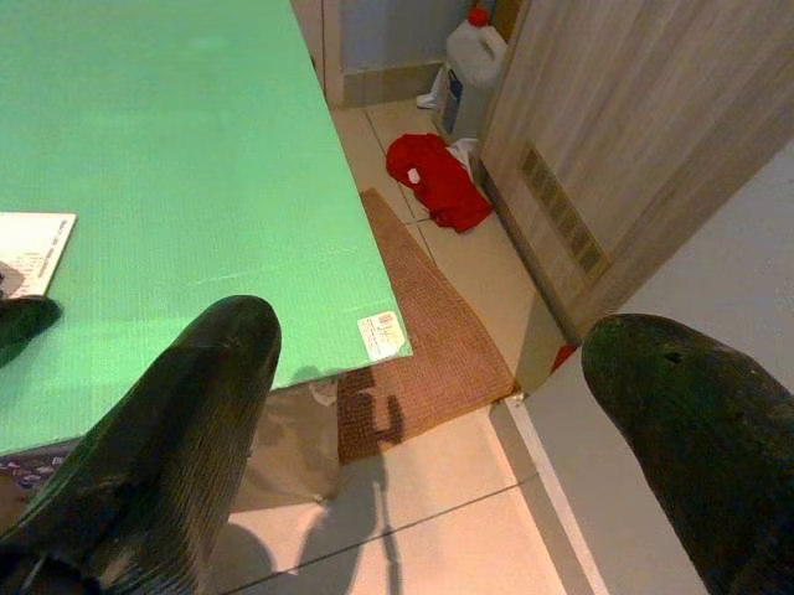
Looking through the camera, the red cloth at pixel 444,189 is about 103.6 centimeters away.
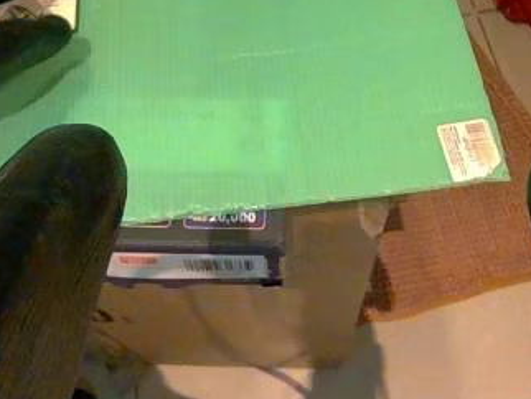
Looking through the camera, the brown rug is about 85.9 centimeters away.
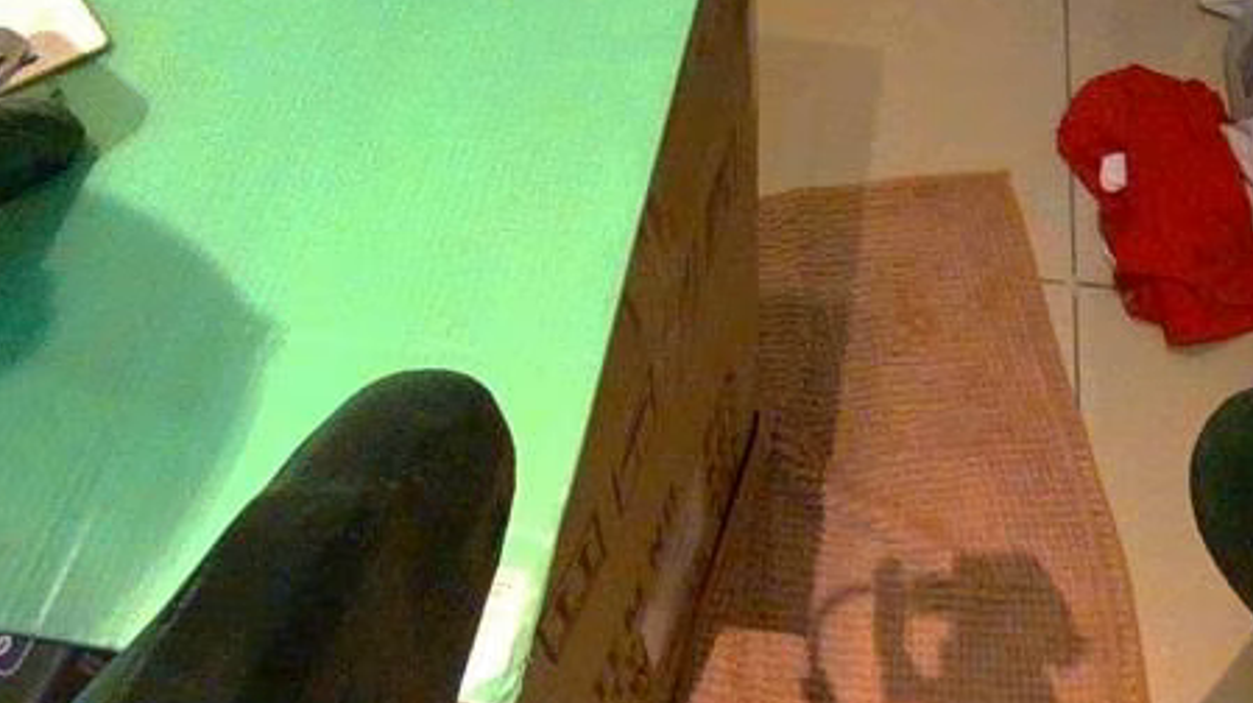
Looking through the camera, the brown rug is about 81.5 centimeters away.
